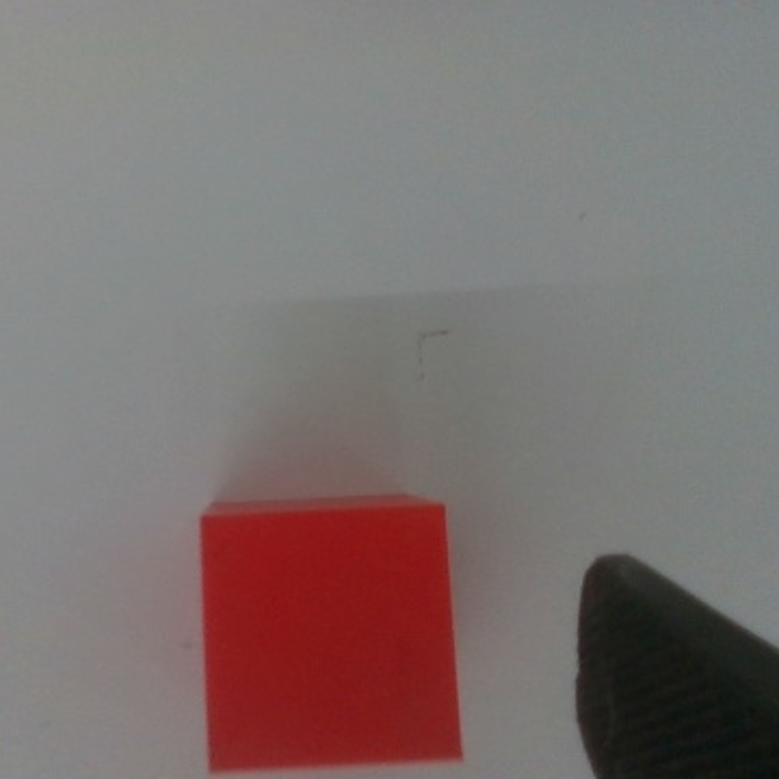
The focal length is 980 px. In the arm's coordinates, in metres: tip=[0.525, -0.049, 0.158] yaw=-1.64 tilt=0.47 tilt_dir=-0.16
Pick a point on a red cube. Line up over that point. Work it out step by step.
Red cube: pixel (327, 635)
Spot straight below the gripper: (265, 588)
Offset right in the picture ≈ 0.012 m
Offset up in the picture ≈ -0.009 m
Picture right, in the arm's axes = (cos(yaw), sin(yaw)) = (cos(-1.64), sin(-1.64)) = (-0.069, -0.998)
Picture up, in the arm's axes = (-sin(yaw), cos(yaw)) = (0.998, -0.069)
Move = offset right * picture right + offset up * picture up = 0.012 * (-0.069, -0.998) + (-0.009) * (0.998, -0.069) = (-0.010, -0.011) m
New position = tip + move = (0.525, -0.049) + (-0.010, -0.011) = (0.515, -0.060) m
Distance to move = sqrt((-0.010)^2 + (-0.011)^2) = 0.015 m
Lined up already (within 0.02 m)? 0.015 < 0.02, so yes
